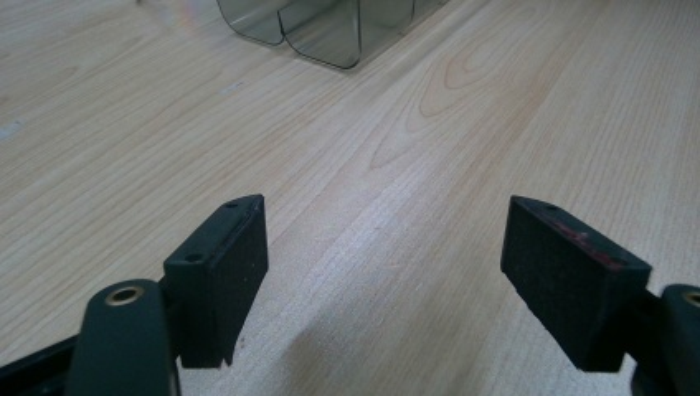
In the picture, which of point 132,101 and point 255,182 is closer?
point 255,182

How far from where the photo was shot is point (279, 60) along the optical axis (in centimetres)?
23.1

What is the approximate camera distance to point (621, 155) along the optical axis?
0.160 meters

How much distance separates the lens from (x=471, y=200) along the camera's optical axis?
0.489 feet

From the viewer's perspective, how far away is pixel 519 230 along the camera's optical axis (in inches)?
3.53

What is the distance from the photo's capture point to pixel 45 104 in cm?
21.2

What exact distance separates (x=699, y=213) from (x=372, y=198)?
12.7 cm

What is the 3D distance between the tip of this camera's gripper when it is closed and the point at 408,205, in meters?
0.039

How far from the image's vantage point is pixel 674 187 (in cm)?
14.7

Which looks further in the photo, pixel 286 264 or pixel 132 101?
pixel 132 101

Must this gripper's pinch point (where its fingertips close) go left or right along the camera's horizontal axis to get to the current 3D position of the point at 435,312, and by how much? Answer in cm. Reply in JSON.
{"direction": "right", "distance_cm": 1.9}

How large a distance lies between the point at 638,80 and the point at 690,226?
10.2 cm

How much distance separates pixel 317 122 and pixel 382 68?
6.2 centimetres

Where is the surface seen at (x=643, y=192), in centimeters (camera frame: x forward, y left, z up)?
(14.6, -12.0, 0.3)

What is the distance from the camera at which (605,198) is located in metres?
0.145

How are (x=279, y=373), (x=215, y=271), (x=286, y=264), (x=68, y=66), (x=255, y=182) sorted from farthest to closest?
(x=68, y=66) → (x=255, y=182) → (x=286, y=264) → (x=279, y=373) → (x=215, y=271)

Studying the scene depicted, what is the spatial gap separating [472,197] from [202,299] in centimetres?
11.7

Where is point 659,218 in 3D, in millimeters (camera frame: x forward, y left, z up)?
(138, -120, -8)

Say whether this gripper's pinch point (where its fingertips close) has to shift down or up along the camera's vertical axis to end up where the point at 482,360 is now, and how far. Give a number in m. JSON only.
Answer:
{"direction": "down", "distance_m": 0.042}

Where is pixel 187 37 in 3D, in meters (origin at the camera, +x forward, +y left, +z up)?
(0.259, 0.119, 0.118)

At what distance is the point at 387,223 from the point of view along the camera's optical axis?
144 millimetres

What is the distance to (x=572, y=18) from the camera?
0.806 feet

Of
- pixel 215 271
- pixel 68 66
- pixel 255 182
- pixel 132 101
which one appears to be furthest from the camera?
pixel 68 66

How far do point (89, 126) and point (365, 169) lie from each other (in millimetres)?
156

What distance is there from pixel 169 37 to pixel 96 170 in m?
0.137

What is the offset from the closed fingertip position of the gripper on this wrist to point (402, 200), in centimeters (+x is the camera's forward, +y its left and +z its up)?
(3.8, -1.2, 0.7)

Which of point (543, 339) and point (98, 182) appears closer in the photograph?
point (543, 339)
